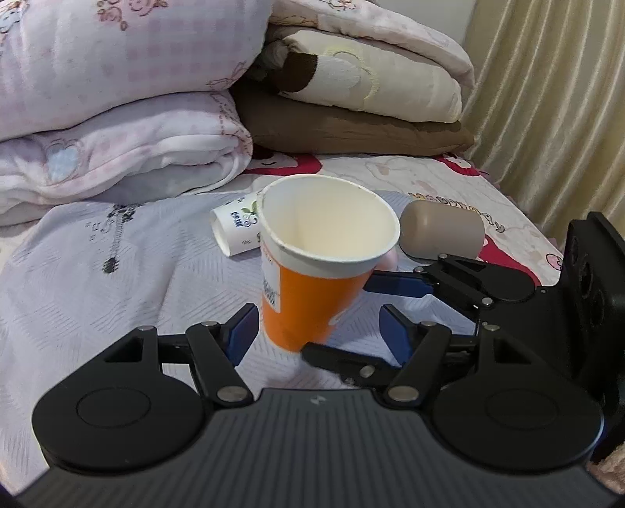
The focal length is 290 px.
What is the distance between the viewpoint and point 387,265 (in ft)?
0.942

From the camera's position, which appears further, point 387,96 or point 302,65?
point 387,96

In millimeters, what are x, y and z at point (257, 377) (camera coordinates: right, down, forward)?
(-47, 111, 213)

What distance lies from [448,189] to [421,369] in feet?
2.088

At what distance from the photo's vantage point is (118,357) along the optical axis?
0.071 metres

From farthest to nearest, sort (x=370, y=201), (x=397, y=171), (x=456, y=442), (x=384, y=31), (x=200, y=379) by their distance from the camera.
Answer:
(x=397, y=171) → (x=384, y=31) → (x=370, y=201) → (x=200, y=379) → (x=456, y=442)

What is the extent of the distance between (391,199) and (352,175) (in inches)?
4.29

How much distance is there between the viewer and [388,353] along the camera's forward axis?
0.839 ft

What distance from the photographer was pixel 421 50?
52.2cm

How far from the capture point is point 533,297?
14.9 cm

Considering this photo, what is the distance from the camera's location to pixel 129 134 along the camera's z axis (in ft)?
0.953

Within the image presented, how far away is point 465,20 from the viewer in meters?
0.922

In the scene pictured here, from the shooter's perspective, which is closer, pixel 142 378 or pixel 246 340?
pixel 142 378

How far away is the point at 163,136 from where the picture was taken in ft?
1.025

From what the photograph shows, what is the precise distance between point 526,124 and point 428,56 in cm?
62.5

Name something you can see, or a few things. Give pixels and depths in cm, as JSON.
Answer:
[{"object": "bed", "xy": [116, 274], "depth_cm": 24.8}]

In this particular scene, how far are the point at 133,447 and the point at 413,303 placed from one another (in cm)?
31.1

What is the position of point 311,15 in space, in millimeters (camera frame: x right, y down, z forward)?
(-8, -391, 398)
